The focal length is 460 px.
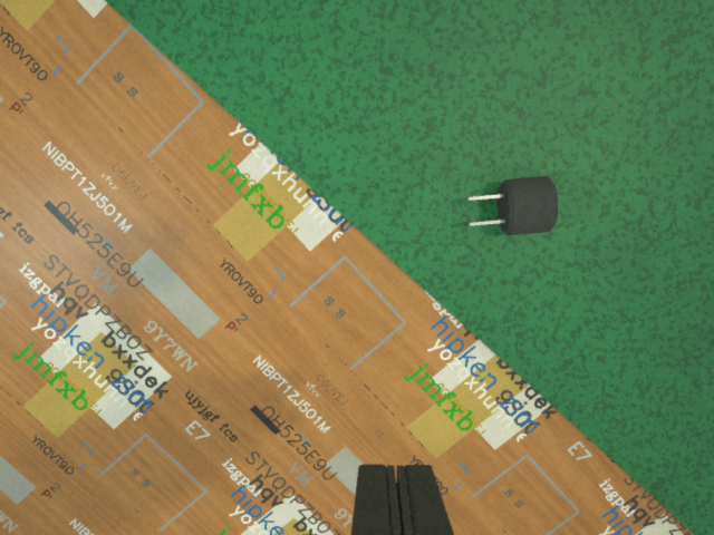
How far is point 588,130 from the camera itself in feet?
0.780

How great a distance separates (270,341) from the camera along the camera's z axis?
26.4cm

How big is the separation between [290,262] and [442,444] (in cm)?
14.0

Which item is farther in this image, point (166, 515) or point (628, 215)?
point (166, 515)

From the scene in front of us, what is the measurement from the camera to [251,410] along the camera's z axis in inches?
10.69

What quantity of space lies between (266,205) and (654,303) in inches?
8.62

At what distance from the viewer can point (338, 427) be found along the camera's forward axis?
10.74 inches

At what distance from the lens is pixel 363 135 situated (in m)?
0.240

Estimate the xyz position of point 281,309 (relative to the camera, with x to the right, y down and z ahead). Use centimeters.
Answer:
(-4.2, 2.4, 26.0)

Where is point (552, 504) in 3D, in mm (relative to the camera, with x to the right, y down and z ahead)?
(119, 144, 280)

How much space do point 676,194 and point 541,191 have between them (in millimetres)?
83

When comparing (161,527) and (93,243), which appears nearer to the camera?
(93,243)

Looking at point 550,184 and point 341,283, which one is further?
point 341,283

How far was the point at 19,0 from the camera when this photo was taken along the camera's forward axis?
233 mm

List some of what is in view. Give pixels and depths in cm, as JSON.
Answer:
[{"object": "charger", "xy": [523, 205], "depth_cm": 22.1}]

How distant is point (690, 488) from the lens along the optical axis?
27.4cm

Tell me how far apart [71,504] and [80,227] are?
0.172 m

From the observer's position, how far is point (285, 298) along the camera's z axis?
10.19 inches
